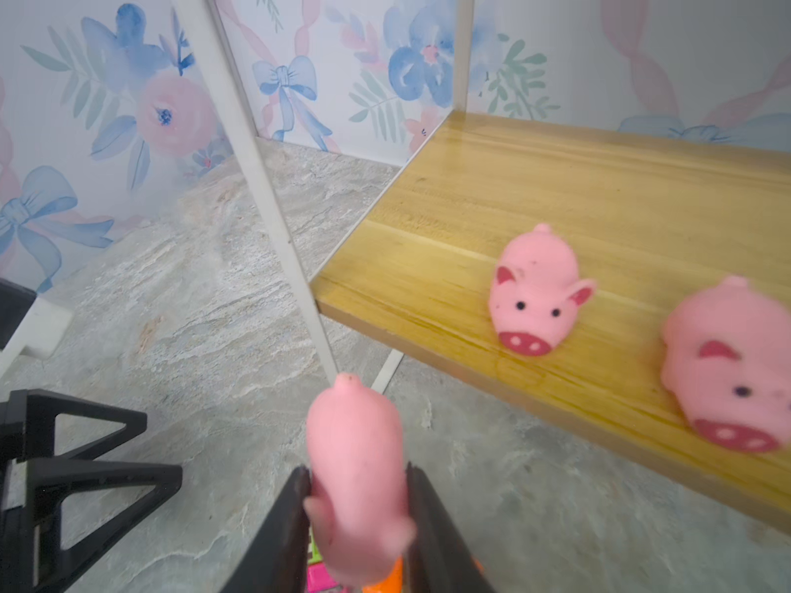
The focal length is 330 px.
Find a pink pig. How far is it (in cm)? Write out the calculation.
Position in the image: (358, 501)
Edge pixels: (312, 485), (404, 472)
Span in pixels = sqrt((404 - 312)^2 + (485 - 472)^2) = 93 px
Real span ≈ 2.4 cm
Depth = focal length * real span / span in pixels = 330 * 2.4 / 93 = 8.5 cm
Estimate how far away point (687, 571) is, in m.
0.206
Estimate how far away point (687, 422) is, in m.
0.107
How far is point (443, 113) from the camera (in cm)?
47.2
